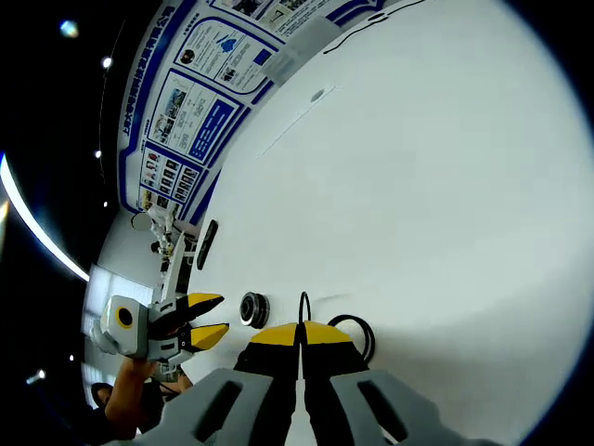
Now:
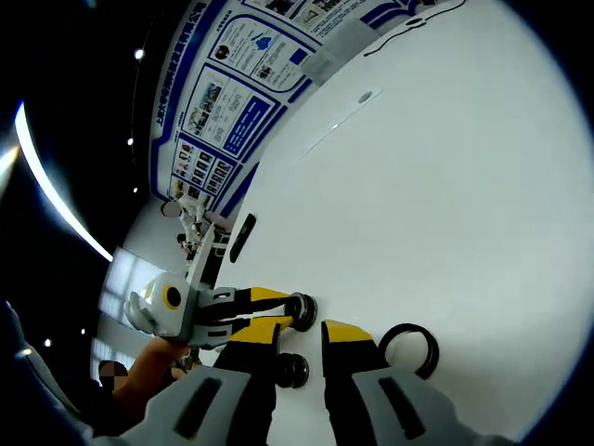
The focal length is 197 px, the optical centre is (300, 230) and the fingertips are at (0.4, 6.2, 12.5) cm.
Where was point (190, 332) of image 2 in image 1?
[147, 347]
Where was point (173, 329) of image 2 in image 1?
[131, 347]
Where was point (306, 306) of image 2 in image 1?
[257, 304]
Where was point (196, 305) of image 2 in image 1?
[147, 320]
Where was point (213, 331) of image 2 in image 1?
[165, 344]
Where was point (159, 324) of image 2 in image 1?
[119, 344]
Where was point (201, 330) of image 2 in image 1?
[155, 344]
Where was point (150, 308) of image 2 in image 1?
[109, 330]
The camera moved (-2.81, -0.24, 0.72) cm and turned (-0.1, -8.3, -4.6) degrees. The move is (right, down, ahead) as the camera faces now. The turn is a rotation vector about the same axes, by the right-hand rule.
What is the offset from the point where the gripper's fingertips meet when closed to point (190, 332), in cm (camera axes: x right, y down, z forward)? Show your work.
Match in image 1: (147, 347)
Lens distortion: too large to triangulate
Estimated depth: about 18.6 cm
Right of the camera: about -13.2 cm
Down from the camera: about 12.3 cm
From the fingertips = (right, down, depth) - fingertips = (-13.2, 12.3, 18.6) - (0.4, 6.2, 12.5) = (-13.6, 6.1, 6.1) cm
Would closing now pinch that exact spot? no
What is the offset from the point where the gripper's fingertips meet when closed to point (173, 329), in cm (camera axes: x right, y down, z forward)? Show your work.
Match in image 1: (131, 347)
Lens distortion: too large to triangulate
Estimated depth: about 16.0 cm
Right of the camera: about -13.9 cm
Down from the camera: about 10.8 cm
From the fingertips = (right, down, depth) - fingertips = (-13.9, 10.8, 16.0) - (0.4, 6.2, 12.5) = (-14.3, 4.6, 3.5) cm
Would closing now pinch that exact spot? no
